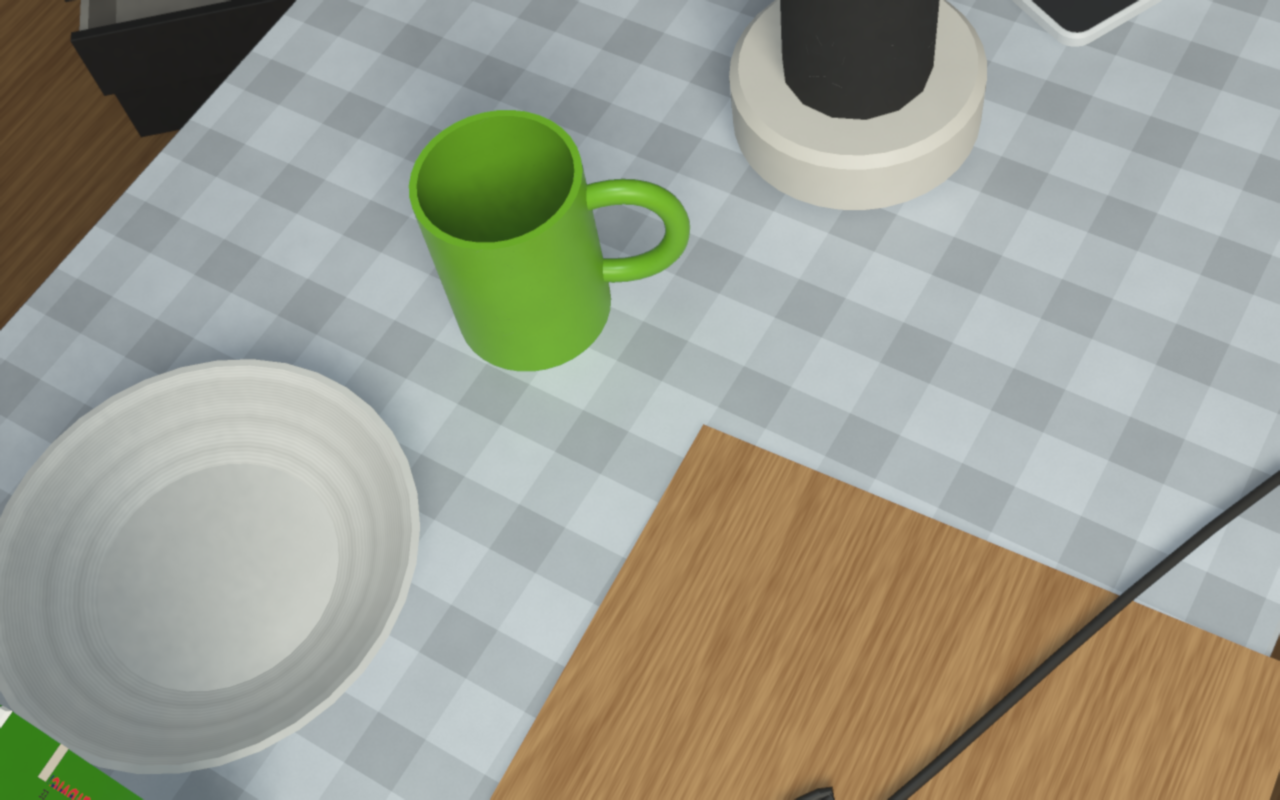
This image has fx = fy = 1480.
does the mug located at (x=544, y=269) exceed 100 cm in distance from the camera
No.
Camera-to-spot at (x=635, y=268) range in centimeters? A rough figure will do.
59
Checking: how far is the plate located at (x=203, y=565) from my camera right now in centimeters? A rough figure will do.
57
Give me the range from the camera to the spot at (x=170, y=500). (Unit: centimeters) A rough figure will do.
59
